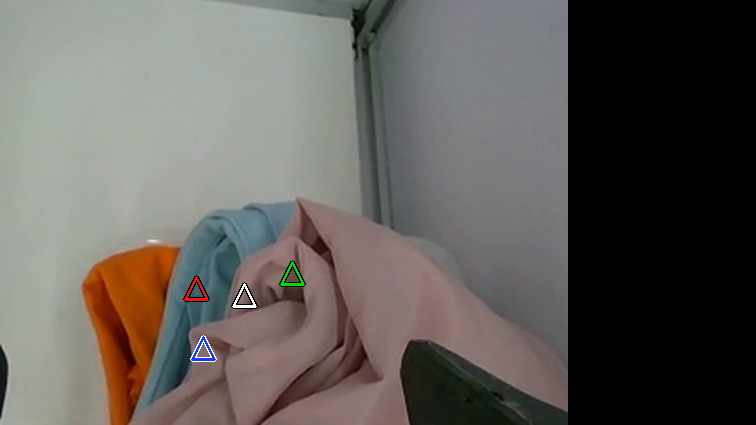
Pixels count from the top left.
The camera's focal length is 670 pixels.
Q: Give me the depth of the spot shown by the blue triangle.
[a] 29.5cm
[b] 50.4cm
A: a
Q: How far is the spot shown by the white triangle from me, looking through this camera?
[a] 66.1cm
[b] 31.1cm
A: b
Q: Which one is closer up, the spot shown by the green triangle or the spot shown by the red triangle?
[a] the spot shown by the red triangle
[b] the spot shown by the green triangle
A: b
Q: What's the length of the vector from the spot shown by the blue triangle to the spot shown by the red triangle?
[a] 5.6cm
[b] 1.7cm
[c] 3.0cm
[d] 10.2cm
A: d
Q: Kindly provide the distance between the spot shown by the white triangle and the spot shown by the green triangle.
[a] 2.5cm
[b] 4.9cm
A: a
